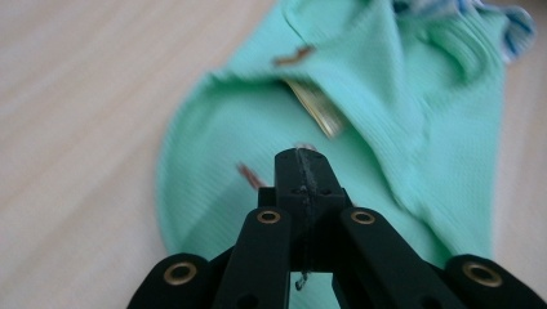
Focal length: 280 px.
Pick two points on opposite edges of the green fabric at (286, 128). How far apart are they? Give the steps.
True size: about 18.9 cm
Endpoints: (170, 125), (497, 135)
Size in the image = sqrt((497 - 170)^2 + (135 - 125)^2) = 327 px
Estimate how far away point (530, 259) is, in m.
0.136
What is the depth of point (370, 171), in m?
0.149
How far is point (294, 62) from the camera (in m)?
0.170
